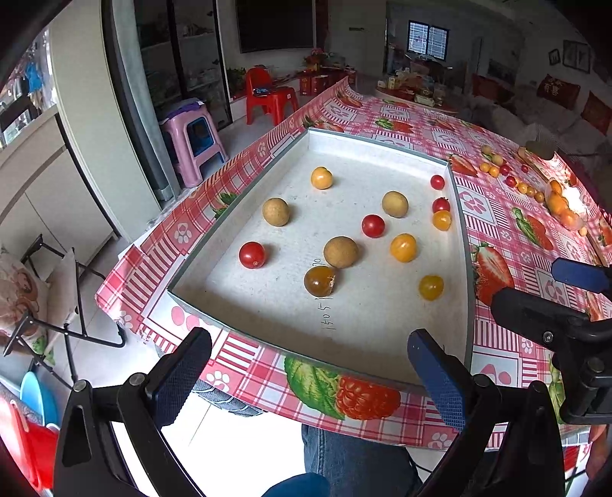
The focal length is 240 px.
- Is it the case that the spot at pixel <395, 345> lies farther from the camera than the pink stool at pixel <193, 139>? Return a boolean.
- False
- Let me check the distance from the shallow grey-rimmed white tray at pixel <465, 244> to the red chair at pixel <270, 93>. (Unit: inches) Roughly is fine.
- About 82 inches.
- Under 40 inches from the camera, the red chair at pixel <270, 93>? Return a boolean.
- False
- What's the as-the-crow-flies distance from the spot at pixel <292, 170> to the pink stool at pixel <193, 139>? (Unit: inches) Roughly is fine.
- About 51 inches.
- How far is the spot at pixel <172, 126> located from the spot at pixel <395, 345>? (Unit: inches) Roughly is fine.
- About 55 inches.
